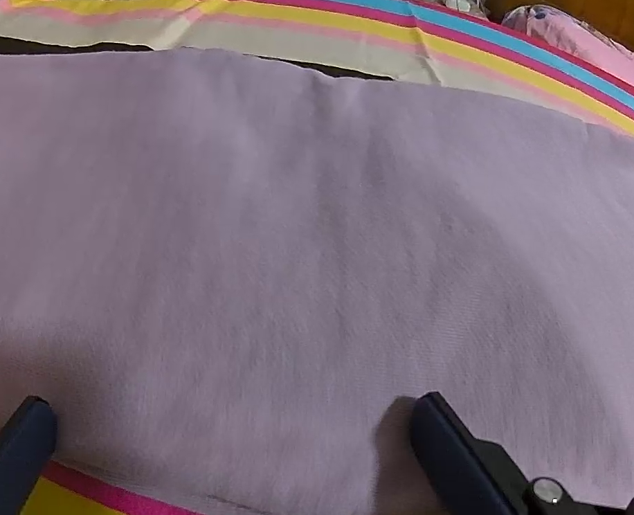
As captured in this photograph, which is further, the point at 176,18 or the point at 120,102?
the point at 176,18

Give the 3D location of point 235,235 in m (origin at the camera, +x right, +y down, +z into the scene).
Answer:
(-0.027, -0.007, 0.141)

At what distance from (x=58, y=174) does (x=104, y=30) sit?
0.693 feet

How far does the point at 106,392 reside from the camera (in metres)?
0.104

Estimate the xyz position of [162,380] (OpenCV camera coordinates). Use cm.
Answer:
(-4.1, 3.4, 10.8)

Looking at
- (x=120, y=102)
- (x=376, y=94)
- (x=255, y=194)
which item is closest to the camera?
(x=255, y=194)

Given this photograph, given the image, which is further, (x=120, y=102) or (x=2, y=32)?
(x=2, y=32)

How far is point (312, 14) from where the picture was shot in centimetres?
33.6

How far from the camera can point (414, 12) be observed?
387 mm

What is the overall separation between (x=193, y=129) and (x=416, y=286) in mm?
110

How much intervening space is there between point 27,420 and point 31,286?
0.176 ft

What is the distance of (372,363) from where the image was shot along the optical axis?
0.393 feet

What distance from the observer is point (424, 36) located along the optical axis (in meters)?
0.338

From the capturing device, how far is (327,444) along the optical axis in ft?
0.344

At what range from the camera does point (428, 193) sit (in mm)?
168

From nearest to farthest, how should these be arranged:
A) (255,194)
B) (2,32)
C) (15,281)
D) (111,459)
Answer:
1. (111,459)
2. (15,281)
3. (255,194)
4. (2,32)

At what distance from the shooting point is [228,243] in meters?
0.139

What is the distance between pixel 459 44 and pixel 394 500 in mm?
369

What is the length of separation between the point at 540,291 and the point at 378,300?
6.7 cm

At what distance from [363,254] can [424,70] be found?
20.4cm

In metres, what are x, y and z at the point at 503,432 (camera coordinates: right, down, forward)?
(0.058, 0.050, 0.112)

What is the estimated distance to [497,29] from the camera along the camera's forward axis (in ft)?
1.365

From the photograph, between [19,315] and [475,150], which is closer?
[19,315]
